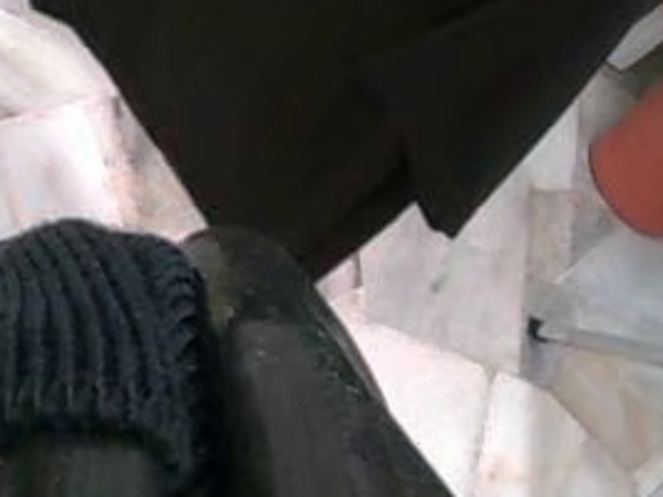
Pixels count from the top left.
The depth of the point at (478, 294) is 1318 mm.
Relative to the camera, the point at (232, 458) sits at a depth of 64 mm.
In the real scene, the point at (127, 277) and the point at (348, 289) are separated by 1126 mm, point to point.
